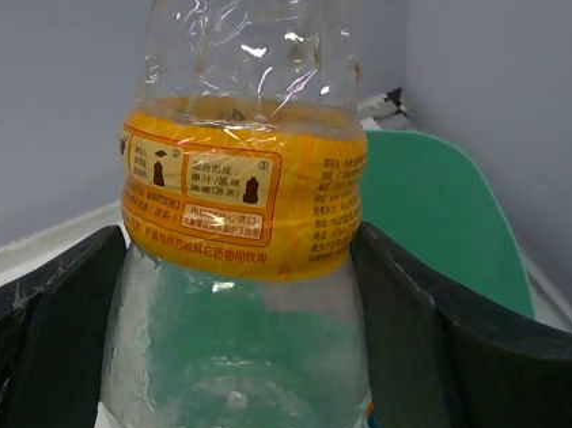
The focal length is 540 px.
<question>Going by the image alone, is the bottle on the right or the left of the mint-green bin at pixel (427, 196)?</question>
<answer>left</answer>
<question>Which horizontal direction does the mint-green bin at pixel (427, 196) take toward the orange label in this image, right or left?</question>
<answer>left</answer>
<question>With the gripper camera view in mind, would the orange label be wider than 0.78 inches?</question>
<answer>Yes</answer>
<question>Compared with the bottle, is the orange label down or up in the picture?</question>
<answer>up</answer>
